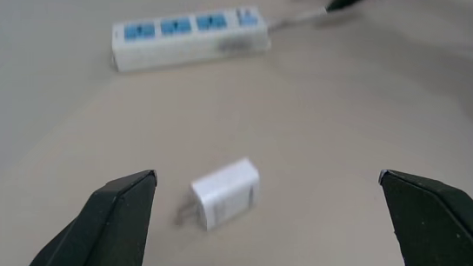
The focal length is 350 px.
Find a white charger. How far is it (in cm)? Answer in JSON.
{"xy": [226, 194], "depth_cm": 22.8}
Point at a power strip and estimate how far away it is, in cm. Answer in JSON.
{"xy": [222, 33], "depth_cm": 36.8}
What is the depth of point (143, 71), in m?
0.372
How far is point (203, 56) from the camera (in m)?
0.381
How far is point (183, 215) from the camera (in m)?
0.255
